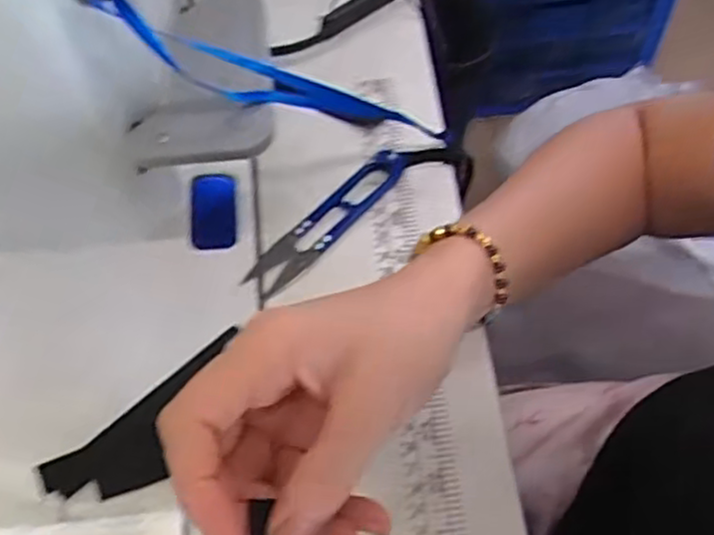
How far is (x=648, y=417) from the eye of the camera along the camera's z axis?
52.2cm

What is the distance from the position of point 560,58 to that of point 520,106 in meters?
0.14

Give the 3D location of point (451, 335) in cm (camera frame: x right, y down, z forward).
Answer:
(3.4, 2.5, 26.4)

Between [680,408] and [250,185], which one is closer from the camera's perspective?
[250,185]

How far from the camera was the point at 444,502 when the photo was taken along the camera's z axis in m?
0.35

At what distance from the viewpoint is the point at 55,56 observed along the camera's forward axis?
0.30 meters

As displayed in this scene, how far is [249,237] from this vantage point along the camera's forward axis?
441 millimetres

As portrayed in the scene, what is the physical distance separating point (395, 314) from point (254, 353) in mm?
54

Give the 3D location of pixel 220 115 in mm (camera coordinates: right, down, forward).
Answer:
(-66, -74, 357)

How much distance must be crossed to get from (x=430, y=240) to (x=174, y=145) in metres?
0.13

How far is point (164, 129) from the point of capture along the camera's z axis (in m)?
0.35

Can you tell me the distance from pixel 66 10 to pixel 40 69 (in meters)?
0.03

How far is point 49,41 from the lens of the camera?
0.29 metres

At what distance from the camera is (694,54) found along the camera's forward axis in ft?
4.31

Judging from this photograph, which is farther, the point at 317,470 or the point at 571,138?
the point at 571,138

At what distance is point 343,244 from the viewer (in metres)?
0.43

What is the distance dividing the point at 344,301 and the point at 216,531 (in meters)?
0.09

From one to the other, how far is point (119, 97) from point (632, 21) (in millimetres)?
1374

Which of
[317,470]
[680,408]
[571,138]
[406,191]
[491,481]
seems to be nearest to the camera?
[317,470]

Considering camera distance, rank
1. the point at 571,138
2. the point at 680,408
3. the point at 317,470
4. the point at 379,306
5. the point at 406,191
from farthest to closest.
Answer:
the point at 680,408
the point at 406,191
the point at 571,138
the point at 379,306
the point at 317,470

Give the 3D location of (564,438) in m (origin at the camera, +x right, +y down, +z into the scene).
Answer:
(0.154, 0.127, 0.544)

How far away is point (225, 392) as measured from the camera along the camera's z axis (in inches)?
8.96

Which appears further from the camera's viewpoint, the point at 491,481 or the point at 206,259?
the point at 206,259
